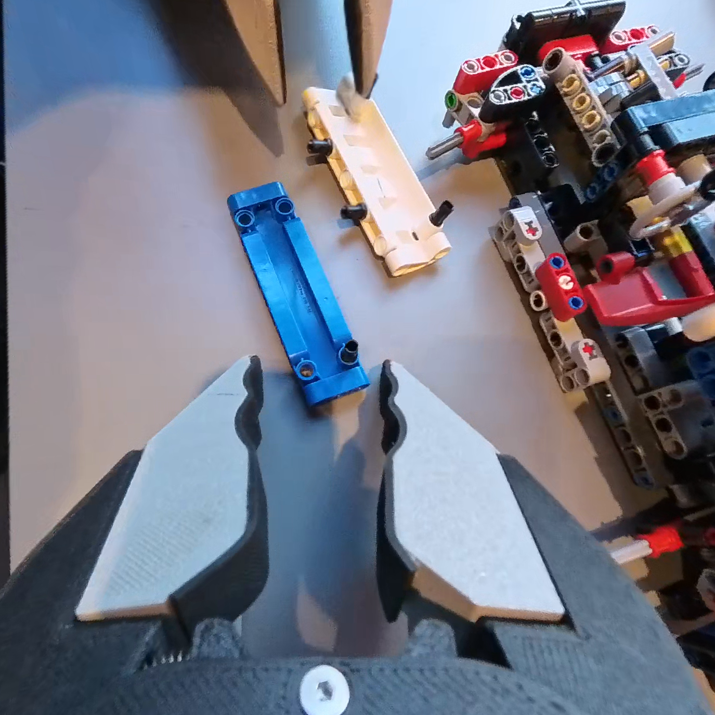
> Range to point 471,642? Report lengths in cm. Answer in a sentence.
That's 6.2 centimeters.
> Estimate the distance from the camera to point 167,652. Report lengths in cm. Tell me briefly.
5.6 centimeters or so.
> Depth to point 205,249, please. Report lengths in cm. Tell me briefly.
About 16.4 centimeters.
> What's the camera's distance to point 637,301? Report lengths in cm. Answer in a sentence.
It's 15.5 centimeters away.
> How far does point 161,41 lie from the point of view of this shot? Report lengths in cm. Tell me briefly.
Close to 19.6 centimeters.
